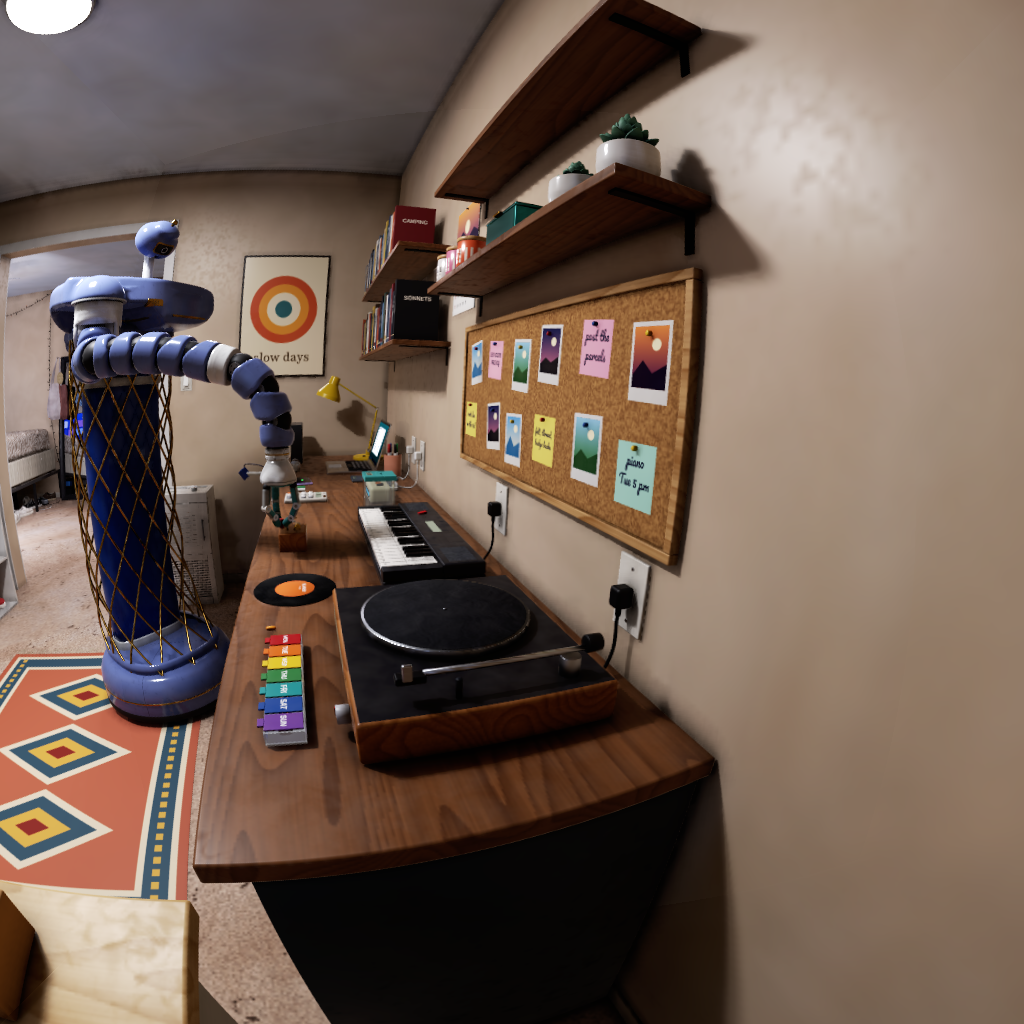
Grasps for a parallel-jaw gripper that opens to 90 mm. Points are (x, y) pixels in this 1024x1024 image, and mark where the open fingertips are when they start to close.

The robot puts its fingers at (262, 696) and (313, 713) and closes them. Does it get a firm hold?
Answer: Yes

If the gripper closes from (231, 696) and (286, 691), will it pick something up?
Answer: No

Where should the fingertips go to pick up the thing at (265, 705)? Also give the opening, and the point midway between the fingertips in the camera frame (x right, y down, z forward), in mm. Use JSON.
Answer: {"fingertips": [[256, 688], [310, 685]], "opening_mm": 78, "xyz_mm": [-317, 243, 637]}

